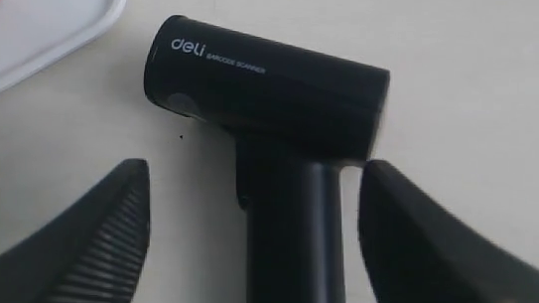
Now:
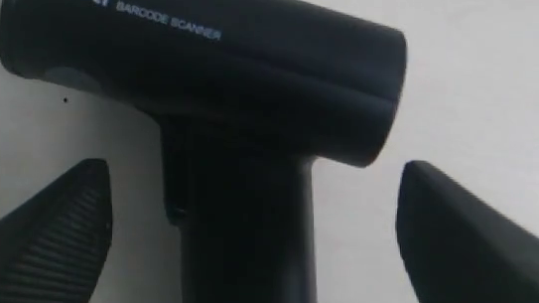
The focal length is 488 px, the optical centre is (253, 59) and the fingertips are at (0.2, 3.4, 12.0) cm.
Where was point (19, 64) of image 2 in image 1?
[154, 93]
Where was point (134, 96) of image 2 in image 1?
[216, 113]
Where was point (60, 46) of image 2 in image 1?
[175, 80]
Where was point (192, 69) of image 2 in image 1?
[248, 92]
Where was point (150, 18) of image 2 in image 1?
[225, 62]
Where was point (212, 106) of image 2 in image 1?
[261, 118]
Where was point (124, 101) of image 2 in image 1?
[210, 118]
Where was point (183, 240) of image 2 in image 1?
[248, 221]
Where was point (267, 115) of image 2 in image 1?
[294, 122]
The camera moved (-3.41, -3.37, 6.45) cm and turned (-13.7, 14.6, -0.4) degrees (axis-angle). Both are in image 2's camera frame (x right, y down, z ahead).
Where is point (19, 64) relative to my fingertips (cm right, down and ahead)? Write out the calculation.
Match in image 1: (154, 93)
Lens distortion: small
With the camera's turn undone = (154, 93) rotated by (13.7, -14.6, 0.4) degrees = (12, -29)
Shift in y = -29 − 64 = -93 px
Pixels from centre = -29 − 59 = -88 px
Depth = (focal length × move down − pixels from centre × move ahead) ÷ shift = (488 × (-3.37) − (-88) × 6.45) ÷ (-93) = (-1644.56 − (-567.6)) ÷ (-93) = -1076.96 ÷ (-93) = 11.6 cm
Right of the camera = (x − centre x) × depth ÷ focal length = (19 − 253) × 11.6 ÷ 488 = -5.6 cm
Down from the camera = (y − centre y) × depth ÷ focal length = (64 − 59) × 11.6 ÷ 488 = 0.1 cm
Offset = (right, down, depth) − fingertips = (-5.6, 0.1, 11.6) − (0.2, 3.4, 12.0) = (-5.8, -3.3, -0.4) cm
Between the fingers? no
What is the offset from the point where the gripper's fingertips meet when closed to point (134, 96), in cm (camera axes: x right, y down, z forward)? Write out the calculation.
Match in image 1: (216, 113)
Lens distortion: small
With the camera's turn undone = (216, 113) rotated by (13.7, -14.6, 0.4) degrees = (85, -6)
Shift in y = -6 − 96 = -102 px
Pixels from centre = -6 − 59 = -65 px
Depth = (focal length × move down − pixels from centre × move ahead) ÷ shift = (488 × (-3.37) − (-65) × 6.45) ÷ (-102) = (-1644.56 − (-419.25)) ÷ (-102) = -1225.31 ÷ (-102) = 12.0 cm
Right of the camera = (x − centre x) × depth ÷ focal length = (134 − 253) × 12.0 ÷ 488 = -2.9 cm
Down from the camera = (y − centre y) × depth ÷ focal length = (96 − 59) × 12.0 ÷ 488 = 0.9 cm
Offset = (right, down, depth) − fingertips = (-2.9, 0.9, 12.0) − (0.2, 3.4, 12.0) = (-3.1, -2.5, 0.0) cm
Between the fingers? no
